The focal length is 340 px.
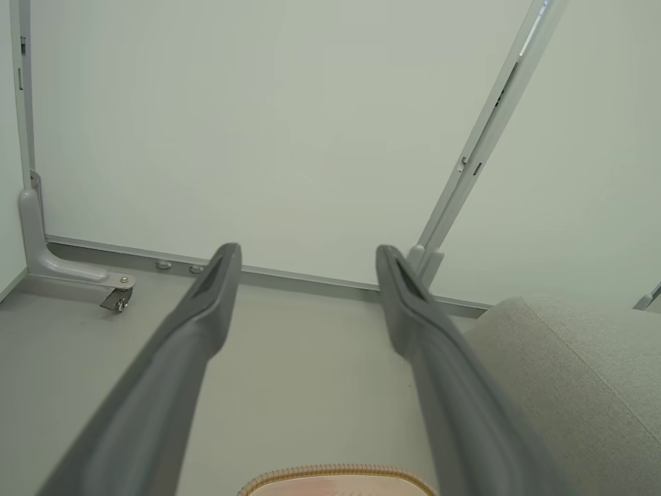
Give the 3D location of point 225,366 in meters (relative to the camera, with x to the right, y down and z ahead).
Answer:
(-0.223, 0.253, 0.707)

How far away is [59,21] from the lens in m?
0.536

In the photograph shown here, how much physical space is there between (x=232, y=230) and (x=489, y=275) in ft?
2.588

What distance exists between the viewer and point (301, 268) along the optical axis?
3.089ft

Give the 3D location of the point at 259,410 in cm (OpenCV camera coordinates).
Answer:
(-13.7, 31.7, 65.3)

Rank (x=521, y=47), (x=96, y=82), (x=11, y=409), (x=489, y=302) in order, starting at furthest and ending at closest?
(x=489, y=302) > (x=521, y=47) > (x=96, y=82) > (x=11, y=409)

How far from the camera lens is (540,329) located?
0.612 meters

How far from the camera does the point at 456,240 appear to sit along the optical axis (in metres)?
0.998

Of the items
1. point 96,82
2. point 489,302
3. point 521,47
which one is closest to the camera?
point 96,82

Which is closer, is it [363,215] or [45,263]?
[45,263]

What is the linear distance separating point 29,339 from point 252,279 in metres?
0.520

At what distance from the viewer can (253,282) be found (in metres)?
0.964

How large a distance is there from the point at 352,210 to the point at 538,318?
0.455 m

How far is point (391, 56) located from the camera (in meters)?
0.704

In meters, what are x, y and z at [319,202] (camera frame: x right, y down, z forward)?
(-0.029, -0.114, 0.847)

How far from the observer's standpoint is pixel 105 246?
2.566 feet

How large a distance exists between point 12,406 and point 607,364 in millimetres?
940

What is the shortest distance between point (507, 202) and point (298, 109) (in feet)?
2.053

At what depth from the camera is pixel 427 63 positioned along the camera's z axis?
2.391 feet

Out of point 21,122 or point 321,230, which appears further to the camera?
point 321,230

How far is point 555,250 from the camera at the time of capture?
3.578 ft

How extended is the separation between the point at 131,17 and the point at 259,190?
415 millimetres
